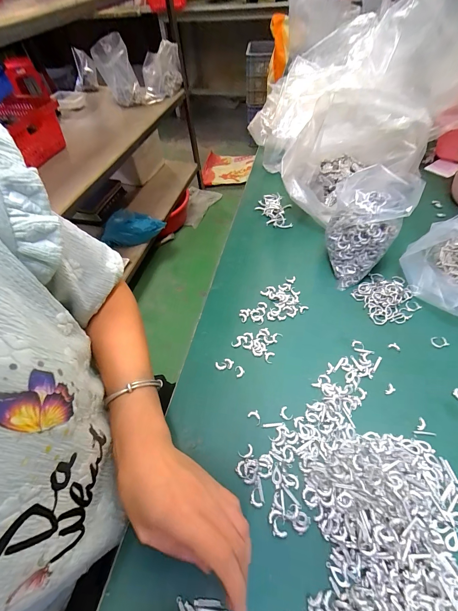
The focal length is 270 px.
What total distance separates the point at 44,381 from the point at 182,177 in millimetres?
1648

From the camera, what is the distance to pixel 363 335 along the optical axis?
0.351m

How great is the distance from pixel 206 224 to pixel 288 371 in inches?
57.32

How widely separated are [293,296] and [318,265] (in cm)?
7.7

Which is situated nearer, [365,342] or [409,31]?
[365,342]

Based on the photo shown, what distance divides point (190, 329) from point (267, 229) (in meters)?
0.733

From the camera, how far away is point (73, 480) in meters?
0.198

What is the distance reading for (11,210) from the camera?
19.6 cm

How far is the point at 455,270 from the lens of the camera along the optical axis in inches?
15.41

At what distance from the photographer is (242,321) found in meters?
0.375

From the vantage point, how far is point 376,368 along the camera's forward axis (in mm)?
324

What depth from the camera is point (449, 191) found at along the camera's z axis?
509mm

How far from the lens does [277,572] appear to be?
0.224m

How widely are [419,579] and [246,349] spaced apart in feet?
0.802

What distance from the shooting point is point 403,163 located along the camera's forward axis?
38.1 cm

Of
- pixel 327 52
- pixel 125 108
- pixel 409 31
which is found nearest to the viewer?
pixel 409 31

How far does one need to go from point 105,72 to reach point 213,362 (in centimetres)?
153.6

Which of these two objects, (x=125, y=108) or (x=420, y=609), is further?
(x=125, y=108)

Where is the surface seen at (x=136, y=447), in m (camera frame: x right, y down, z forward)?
(-0.082, 0.126, 0.238)

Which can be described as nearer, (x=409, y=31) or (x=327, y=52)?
(x=409, y=31)

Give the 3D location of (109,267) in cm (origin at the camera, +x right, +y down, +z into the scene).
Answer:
(-14.0, -4.5, 31.4)

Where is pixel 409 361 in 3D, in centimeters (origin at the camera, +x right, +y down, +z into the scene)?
(22.1, 6.8, 32.9)

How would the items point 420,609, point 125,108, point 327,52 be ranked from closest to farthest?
point 420,609 < point 327,52 < point 125,108
